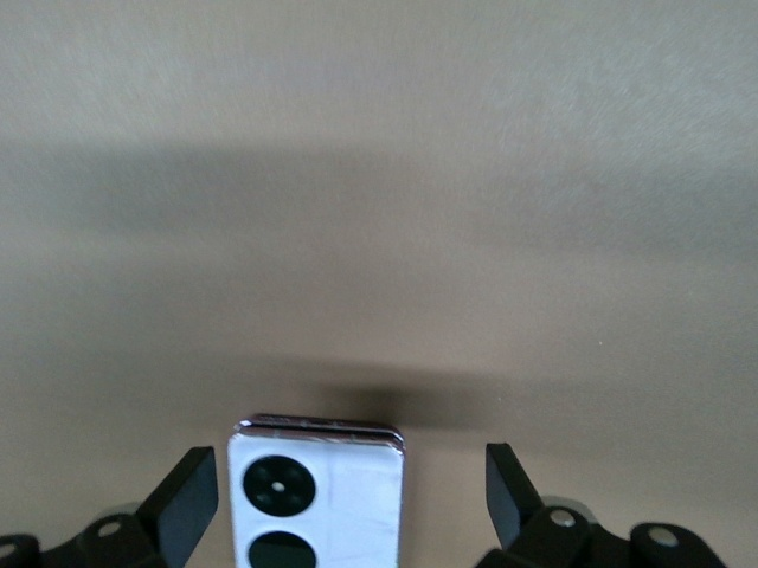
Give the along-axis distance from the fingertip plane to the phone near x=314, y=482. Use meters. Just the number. 0.020
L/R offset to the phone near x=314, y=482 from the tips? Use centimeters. left by 1.7
